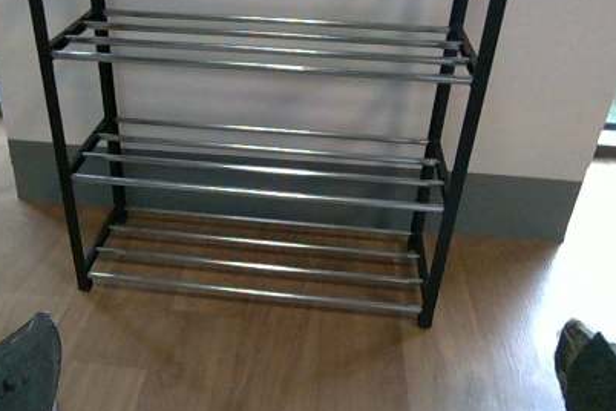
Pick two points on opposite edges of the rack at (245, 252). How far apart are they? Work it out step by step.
Real span ≈ 48.4 cm
Edge pixels: (42, 78), (488, 78)
Span in the image = 488 - 42 = 446 px
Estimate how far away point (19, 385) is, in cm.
8.4
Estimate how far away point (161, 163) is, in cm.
99.7
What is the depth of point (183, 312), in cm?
81.6
